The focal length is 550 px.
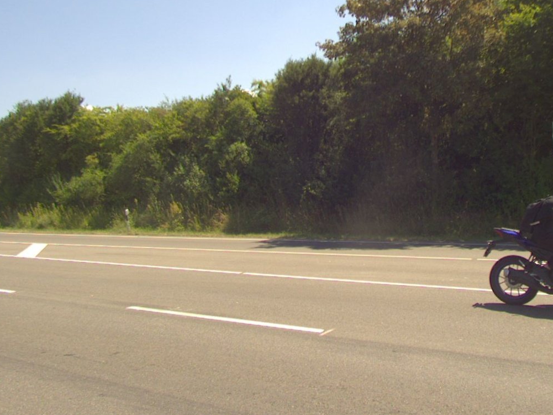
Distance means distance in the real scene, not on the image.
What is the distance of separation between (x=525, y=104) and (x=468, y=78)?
9.96 feet

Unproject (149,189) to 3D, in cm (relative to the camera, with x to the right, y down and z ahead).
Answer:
(-644, -92, 2864)

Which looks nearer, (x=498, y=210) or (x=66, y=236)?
(x=498, y=210)

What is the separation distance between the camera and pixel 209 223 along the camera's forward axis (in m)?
25.0

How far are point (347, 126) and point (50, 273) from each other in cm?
1272

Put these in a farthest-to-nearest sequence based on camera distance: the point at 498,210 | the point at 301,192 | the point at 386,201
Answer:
1. the point at 301,192
2. the point at 386,201
3. the point at 498,210

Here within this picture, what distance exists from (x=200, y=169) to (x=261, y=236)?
739cm

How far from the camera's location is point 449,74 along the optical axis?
16752 mm

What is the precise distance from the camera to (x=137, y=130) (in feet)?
114

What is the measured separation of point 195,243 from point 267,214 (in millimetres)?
4637

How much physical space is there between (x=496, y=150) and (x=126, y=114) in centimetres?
2156

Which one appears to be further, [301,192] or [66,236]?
[66,236]

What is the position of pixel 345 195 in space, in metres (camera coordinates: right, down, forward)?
(2.74, -0.47, 21.67)

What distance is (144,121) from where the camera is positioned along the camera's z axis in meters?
32.0

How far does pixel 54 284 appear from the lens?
10533 millimetres

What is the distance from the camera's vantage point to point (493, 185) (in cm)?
1934

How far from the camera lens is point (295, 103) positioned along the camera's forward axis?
22.8 m

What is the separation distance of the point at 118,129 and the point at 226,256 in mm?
20589

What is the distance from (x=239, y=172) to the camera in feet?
83.8

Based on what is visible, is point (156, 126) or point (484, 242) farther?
point (156, 126)

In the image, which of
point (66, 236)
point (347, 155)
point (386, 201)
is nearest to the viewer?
point (386, 201)

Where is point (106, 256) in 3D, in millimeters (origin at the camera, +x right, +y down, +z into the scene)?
(-4762, 1322, 16008)

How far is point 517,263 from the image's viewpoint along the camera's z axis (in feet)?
22.5
